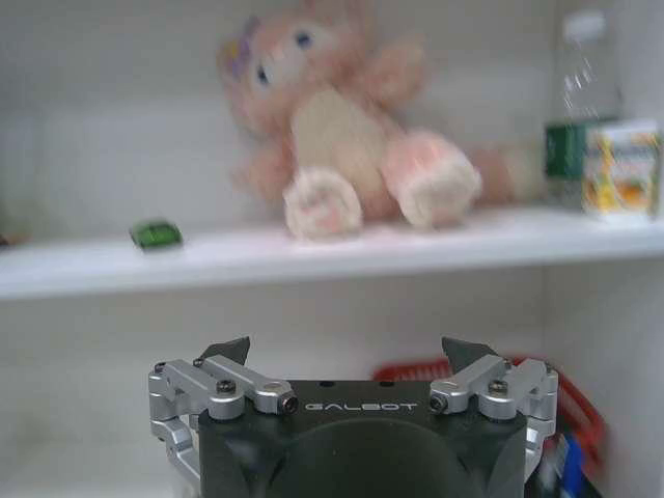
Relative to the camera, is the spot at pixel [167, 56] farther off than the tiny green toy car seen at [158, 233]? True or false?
true

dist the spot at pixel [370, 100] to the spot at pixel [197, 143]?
roughly 25.5 cm

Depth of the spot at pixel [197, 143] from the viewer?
That's 55.7 cm.

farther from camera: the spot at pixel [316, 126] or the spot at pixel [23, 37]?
The spot at pixel [23, 37], it's more distant.

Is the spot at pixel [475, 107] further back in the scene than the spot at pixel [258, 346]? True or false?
false

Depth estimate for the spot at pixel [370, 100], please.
The depth is 43.9 cm.

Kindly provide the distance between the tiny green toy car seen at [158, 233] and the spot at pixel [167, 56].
I'd say 27.0 cm.

